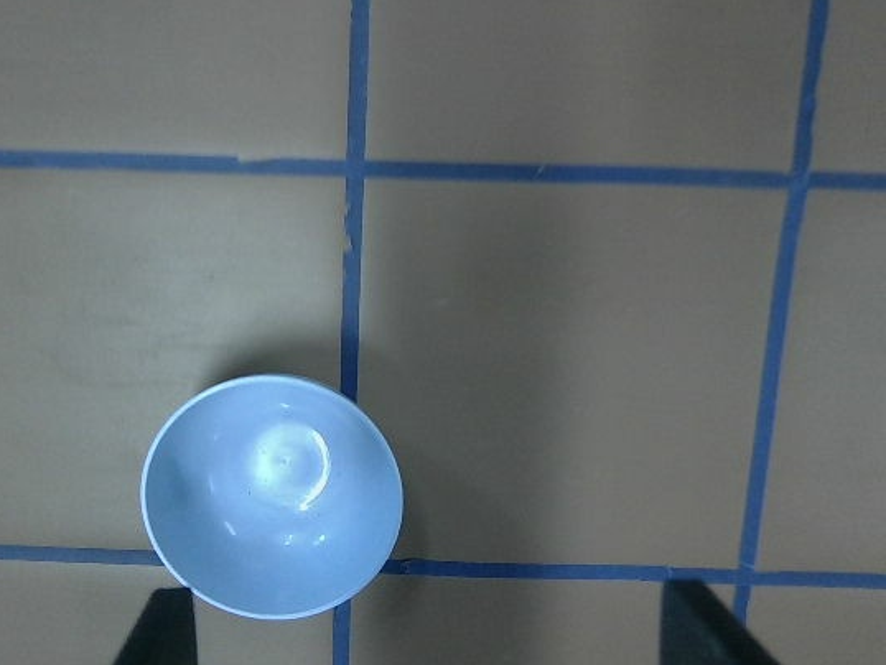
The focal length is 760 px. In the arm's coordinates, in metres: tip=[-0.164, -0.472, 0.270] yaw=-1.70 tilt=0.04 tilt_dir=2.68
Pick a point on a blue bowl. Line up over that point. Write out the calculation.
Blue bowl: pixel (272, 488)
Where the gripper would land: (394, 354)
Offset right in the picture ≈ -0.073 m
Offset up in the picture ≈ -0.079 m
Picture right, in the arm's axes = (cos(yaw), sin(yaw)) = (cos(-1.70), sin(-1.70)) = (-0.129, -0.992)
Picture up, in the arm's axes = (-sin(yaw), cos(yaw)) = (0.992, -0.129)
Move = offset right × picture right + offset up × picture up = -0.073 × (-0.129, -0.992) + (-0.079) × (0.992, -0.129) = (-0.069, 0.083) m
New position = tip + move = (-0.164, -0.472) + (-0.069, 0.083) = (-0.233, -0.389) m
Distance to move = √((-0.069)² + 0.083²) = 0.108 m
Lined up before the move (within 0.02 m)? 0.108 ≥ 0.02, so no
